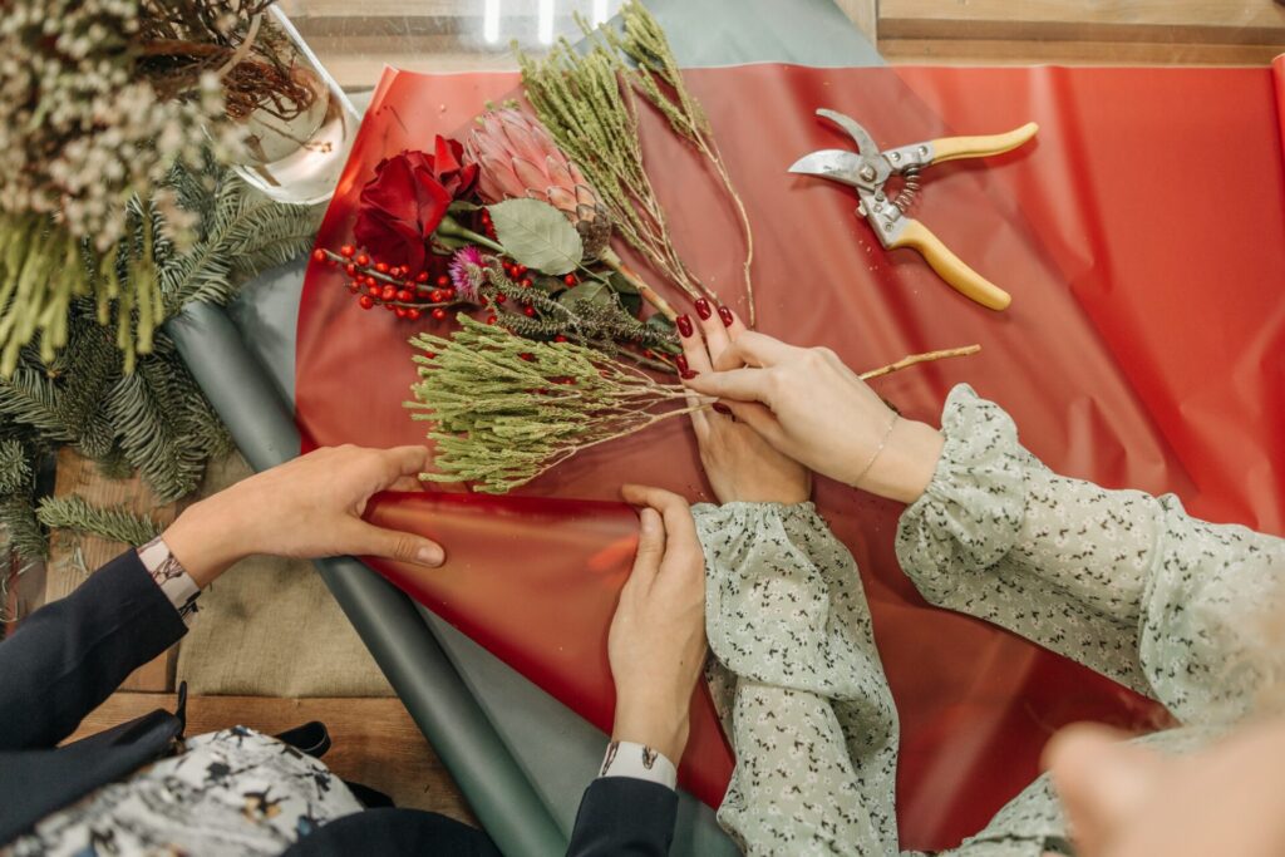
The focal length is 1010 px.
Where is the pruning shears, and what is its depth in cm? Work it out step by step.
Position in the image: (896, 205)
Endpoints: (816, 112), (1009, 298)
Size in pixels = sqrt((1009 - 816)^2 + (298 - 112)^2) = 268 px
True size ≈ 20.1 cm
Distance = focal length * true size / size in pixels = 1010 * 20.1 / 268 = 75.8 cm
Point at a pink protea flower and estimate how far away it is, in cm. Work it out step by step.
Position in the image: (535, 172)
Endpoints: (477, 126), (610, 234)
Size in pixels = sqrt((610 - 477)^2 + (234 - 126)^2) = 171 px
True size ≈ 12.1 cm
Distance = focal length * true size / size in pixels = 1010 * 12.1 / 171 = 71.5 cm
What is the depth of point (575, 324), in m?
0.70
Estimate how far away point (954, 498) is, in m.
0.61
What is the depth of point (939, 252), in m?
0.75
